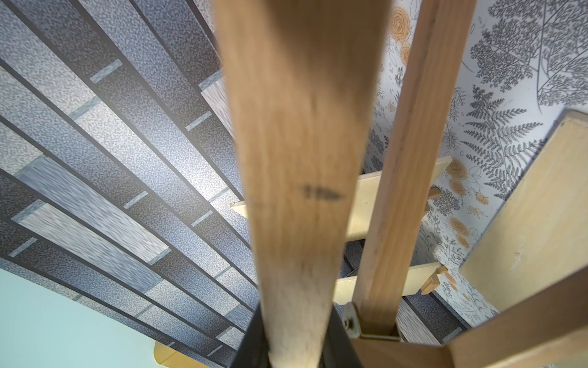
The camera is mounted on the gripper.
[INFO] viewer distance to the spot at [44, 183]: 47.6 cm
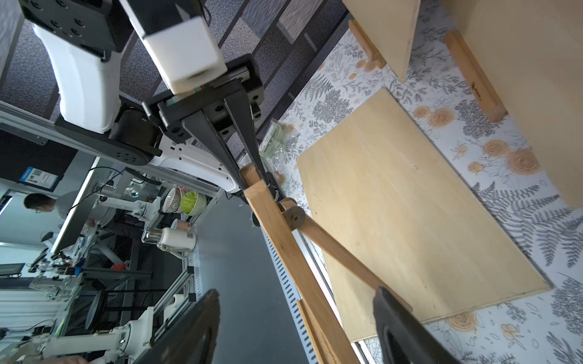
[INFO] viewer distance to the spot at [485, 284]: 29.0 cm
